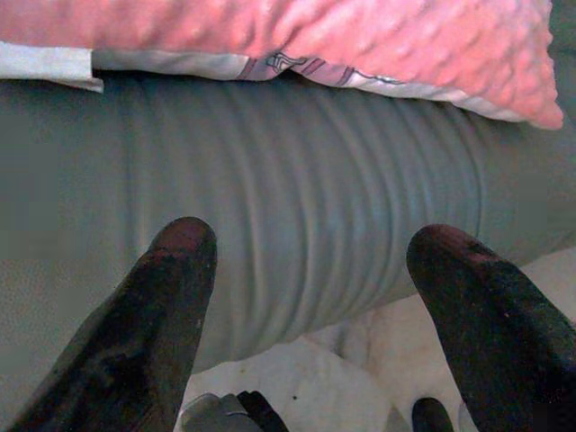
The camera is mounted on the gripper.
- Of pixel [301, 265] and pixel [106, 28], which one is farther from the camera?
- pixel [301, 265]
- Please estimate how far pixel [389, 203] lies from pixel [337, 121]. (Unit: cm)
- roughly 7.0 centimeters
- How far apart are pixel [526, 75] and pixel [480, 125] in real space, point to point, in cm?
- roughly 4.9 centimeters
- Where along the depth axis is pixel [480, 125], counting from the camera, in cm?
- roughly 30.0 centimeters
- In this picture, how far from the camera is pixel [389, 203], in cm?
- roughly 25.2 centimeters
